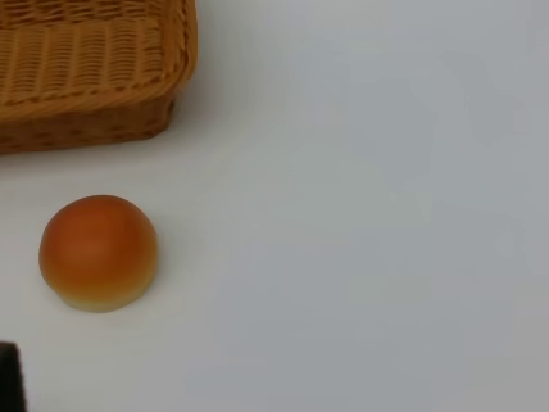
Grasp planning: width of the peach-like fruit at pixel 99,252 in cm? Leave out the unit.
6.5
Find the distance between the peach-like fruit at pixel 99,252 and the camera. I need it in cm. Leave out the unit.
42.2
